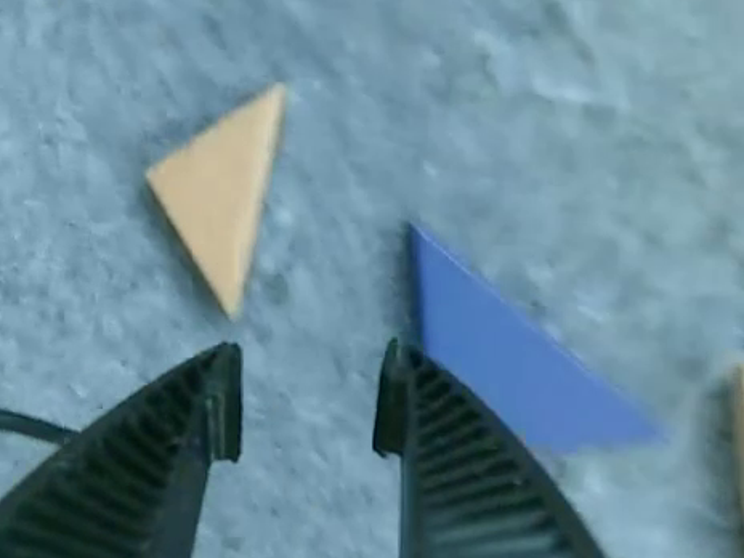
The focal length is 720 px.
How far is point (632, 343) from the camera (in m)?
0.149
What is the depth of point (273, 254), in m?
0.155
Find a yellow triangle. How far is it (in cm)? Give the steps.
Pixel: (210, 185)
Opposite edges: (146, 175), (262, 201)
Size in the image = sqrt((262 - 146)**2 + (201 - 175)**2) = 119 px
Physical size ~ 2.5 cm
Depth = focal length * physical size / size in the image = 720 * 2.5 / 119 = 15.1 cm
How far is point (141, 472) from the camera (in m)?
0.094
